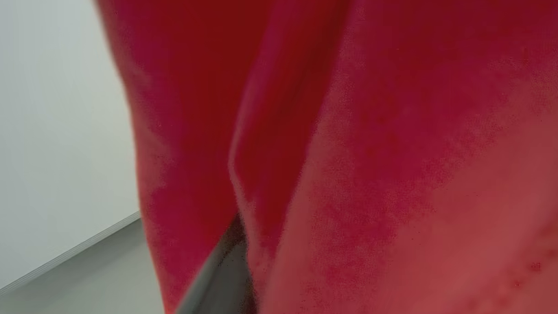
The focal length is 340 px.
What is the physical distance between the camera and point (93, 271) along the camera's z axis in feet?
2.266

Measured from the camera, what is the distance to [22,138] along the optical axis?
0.557 meters

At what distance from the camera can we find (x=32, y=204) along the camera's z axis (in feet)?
1.935

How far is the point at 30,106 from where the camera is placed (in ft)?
1.812

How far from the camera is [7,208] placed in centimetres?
56.6

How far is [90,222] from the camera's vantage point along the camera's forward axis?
2.199 ft

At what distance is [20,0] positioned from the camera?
1.671 feet

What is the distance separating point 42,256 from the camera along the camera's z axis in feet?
2.058

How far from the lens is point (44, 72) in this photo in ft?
1.809
